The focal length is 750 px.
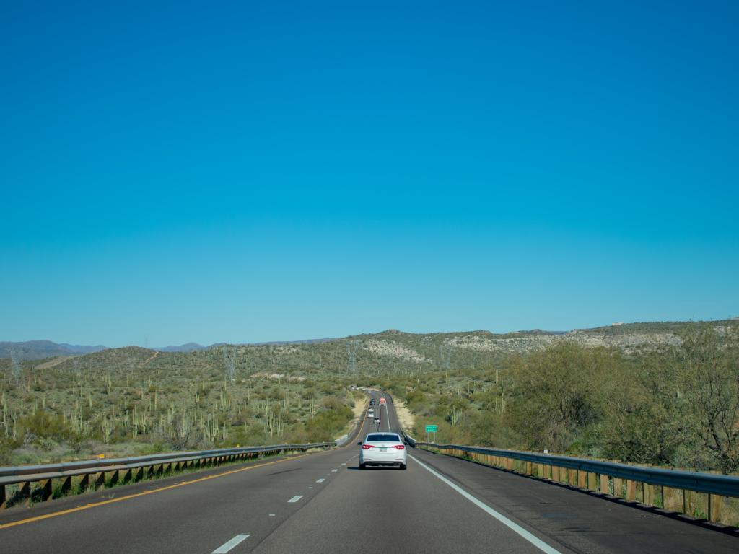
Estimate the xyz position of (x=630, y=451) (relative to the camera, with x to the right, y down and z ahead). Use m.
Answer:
(9.59, 6.41, 27.61)

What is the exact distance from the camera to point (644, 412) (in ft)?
89.4

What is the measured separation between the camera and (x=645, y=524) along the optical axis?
11148 millimetres

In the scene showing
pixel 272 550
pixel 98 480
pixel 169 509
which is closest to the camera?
pixel 272 550

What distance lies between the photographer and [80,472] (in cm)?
1566

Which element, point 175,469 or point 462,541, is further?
point 175,469

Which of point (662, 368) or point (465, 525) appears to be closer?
point (465, 525)

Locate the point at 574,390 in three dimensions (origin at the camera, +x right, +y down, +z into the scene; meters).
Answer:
(11.83, 6.55, 43.25)

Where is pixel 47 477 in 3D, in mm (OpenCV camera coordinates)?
(-5988, 3730, 13984)

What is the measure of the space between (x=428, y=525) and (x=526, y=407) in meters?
34.0

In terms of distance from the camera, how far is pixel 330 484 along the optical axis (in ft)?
65.0

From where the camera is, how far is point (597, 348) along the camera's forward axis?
4728 cm

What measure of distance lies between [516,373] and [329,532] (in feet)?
120

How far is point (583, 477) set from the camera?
17.9 m

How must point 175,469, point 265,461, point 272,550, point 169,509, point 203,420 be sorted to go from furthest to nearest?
point 203,420 → point 265,461 → point 175,469 → point 169,509 → point 272,550

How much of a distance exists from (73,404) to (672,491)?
71.0 metres

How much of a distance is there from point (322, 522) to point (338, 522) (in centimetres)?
23

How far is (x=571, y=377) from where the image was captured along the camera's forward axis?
43.5m

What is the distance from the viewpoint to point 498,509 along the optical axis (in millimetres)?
13281

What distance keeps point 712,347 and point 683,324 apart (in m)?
2.19

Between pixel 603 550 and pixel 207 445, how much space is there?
33.7 metres

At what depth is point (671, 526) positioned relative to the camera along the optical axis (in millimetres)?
10836

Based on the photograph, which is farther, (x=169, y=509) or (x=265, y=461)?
(x=265, y=461)
